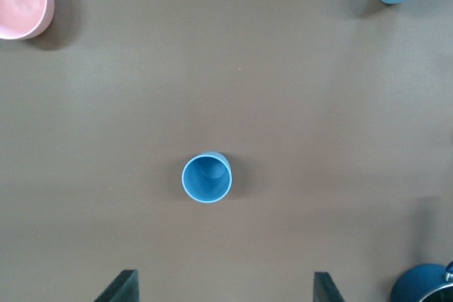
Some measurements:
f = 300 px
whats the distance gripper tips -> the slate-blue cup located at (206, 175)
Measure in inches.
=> 16.2 in, roughly.
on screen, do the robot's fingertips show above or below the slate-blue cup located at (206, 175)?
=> In the 2D image, the robot's fingertips are below the slate-blue cup located at (206, 175).
